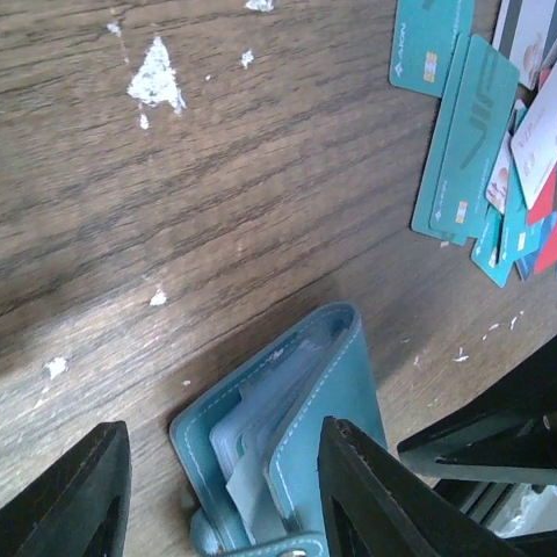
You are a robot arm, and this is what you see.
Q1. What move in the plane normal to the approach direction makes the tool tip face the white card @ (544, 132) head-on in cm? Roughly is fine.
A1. Right: 18 centimetres, then up: 4 centimetres

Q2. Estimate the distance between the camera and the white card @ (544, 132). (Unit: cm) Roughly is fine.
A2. 25 centimetres

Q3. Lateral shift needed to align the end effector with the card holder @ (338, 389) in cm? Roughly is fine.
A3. Right: 4 centimetres

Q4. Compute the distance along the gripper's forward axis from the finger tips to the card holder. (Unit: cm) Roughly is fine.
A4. 5 centimetres

